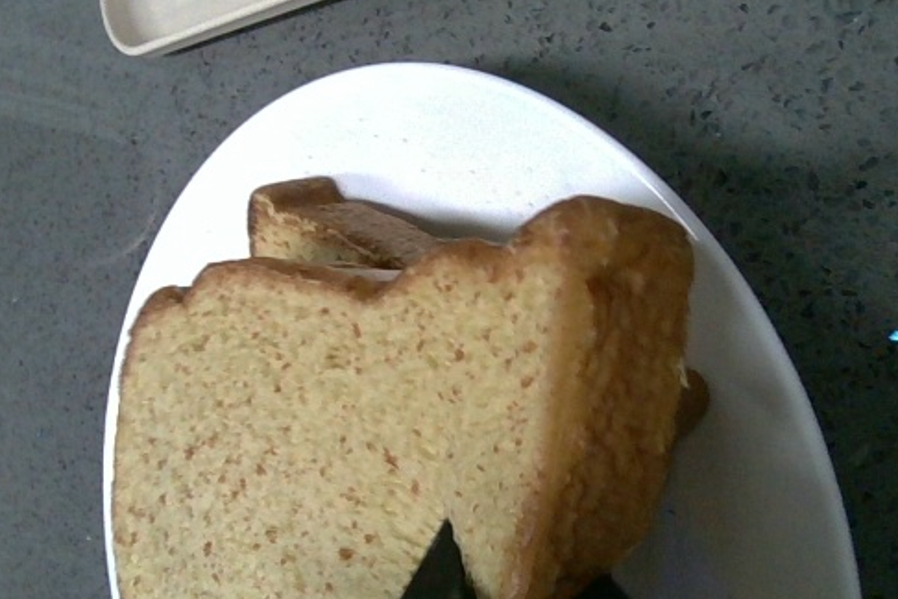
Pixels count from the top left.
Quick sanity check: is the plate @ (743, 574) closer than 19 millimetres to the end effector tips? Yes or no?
no
